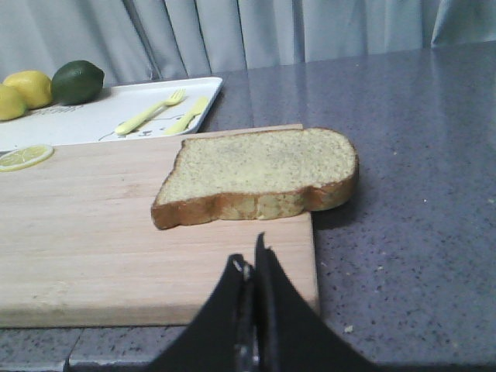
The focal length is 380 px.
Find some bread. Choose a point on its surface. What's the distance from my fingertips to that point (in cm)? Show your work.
Where the fingertips would meet: at (253, 281), depth ~ 11.7 cm
Bread: at (269, 174), depth ~ 26.8 cm
Ahead = object depth - fingertip depth = 26.8 - 11.7 = 15.1 cm
Right of the fingertips ~ 1.2 cm
Down from the fingertips ~ -3.4 cm
Total distance = sqrt(ahead**2 + right**2 + down**2) = sqrt(15.1**2 + 1.2**2 + (-3.4)**2) = 15.5 cm
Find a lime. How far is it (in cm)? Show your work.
Position in the image: (78, 80)
Opposite edges: (77, 60), (77, 104)
Apparent size = 104 - 60 = 44 px
Physical size ~ 6.9 cm
Depth = focal length * physical size / apparent size = 380 * 6.9 / 44 = 59.6 cm
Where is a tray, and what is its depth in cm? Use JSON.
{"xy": [56, 124], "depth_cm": 55.4}
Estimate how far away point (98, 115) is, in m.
0.568
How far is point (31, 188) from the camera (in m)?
0.342
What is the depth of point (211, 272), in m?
0.212
